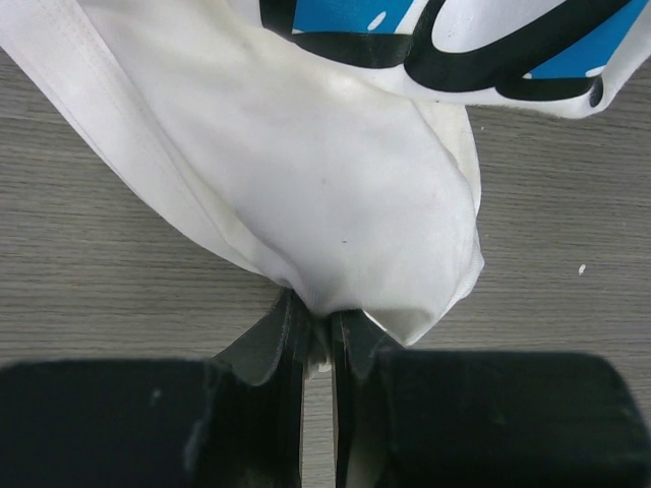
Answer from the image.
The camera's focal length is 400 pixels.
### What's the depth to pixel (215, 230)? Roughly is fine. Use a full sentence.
The distance from the camera to pixel (215, 230) is 0.15 metres.

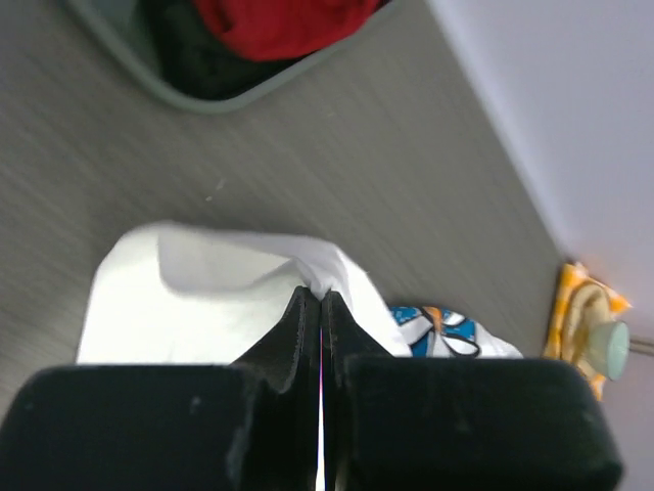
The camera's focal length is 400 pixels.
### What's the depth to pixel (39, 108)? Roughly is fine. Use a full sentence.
The distance from the camera to pixel (39, 108) is 0.28 metres.

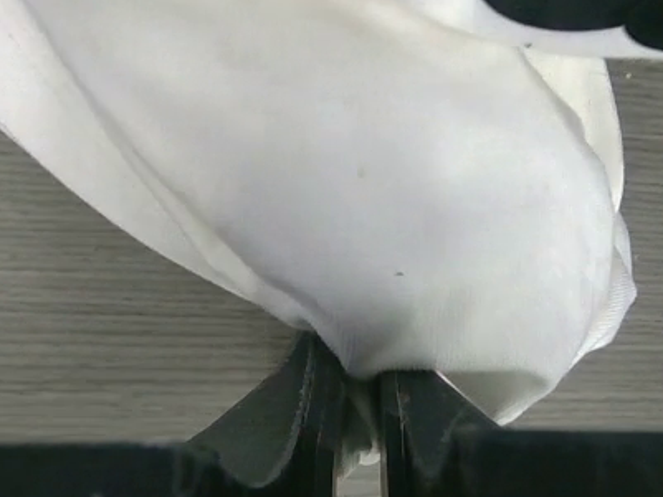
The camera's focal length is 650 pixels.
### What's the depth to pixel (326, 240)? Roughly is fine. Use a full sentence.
The distance from the camera to pixel (326, 240) is 0.14 metres.

